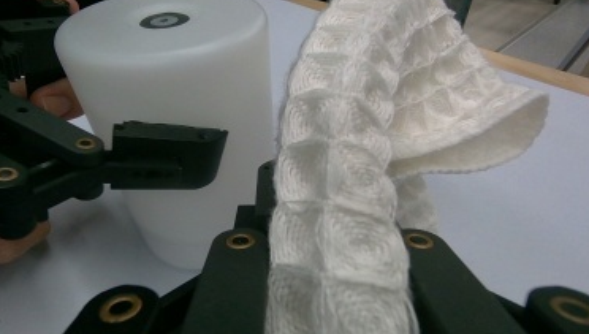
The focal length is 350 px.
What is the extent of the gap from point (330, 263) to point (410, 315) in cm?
1.7

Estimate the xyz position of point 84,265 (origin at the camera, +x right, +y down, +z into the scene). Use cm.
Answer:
(-12.1, 5.7, 19.2)

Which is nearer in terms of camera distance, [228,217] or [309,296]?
[309,296]

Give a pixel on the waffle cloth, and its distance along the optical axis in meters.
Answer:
(349, 217), 0.067 meters

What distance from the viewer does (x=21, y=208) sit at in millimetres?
109

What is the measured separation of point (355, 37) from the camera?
89 millimetres

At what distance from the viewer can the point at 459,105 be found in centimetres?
13.0

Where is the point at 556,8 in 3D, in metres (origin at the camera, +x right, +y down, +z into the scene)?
(1.857, -1.124, 2.509)

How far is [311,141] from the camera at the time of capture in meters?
0.075

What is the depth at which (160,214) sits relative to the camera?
0.543ft

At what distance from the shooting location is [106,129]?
13.8cm

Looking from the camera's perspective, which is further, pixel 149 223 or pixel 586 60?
pixel 586 60

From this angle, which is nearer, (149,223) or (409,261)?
(409,261)

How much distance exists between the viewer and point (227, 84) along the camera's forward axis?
134mm

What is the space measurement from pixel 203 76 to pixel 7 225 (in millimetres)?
85

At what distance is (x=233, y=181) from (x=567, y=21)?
9.761ft

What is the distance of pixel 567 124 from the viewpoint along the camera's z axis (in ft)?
0.950
